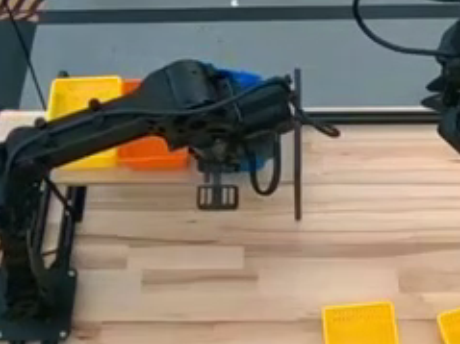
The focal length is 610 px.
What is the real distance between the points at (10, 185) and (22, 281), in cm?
27.4
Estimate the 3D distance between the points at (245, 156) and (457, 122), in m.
0.271
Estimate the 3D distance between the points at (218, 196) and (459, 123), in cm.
32.1
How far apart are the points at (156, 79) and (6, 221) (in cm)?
24.0
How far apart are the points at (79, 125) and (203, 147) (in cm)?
13.6
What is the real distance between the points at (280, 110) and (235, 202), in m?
0.161
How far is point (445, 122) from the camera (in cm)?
69.8
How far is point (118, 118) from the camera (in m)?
0.651
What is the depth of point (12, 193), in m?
0.666
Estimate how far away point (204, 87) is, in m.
0.652
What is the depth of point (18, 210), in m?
0.684
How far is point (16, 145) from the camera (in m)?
0.650
